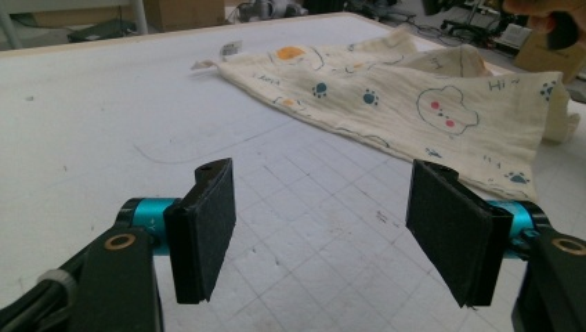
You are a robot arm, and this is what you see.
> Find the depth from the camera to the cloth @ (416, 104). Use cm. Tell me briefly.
The cloth @ (416, 104) lies at roughly 28.6 centimeters from the camera.
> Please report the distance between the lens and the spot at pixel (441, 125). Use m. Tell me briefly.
The depth of the spot at pixel (441, 125) is 0.276 meters.
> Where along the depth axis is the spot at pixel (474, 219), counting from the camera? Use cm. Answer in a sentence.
The camera is separated from the spot at pixel (474, 219) by 7.1 centimeters.
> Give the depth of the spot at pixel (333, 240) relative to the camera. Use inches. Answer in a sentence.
The camera is separated from the spot at pixel (333, 240) by 6.8 inches.
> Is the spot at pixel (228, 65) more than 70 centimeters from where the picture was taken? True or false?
False
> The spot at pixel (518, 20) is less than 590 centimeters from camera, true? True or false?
True
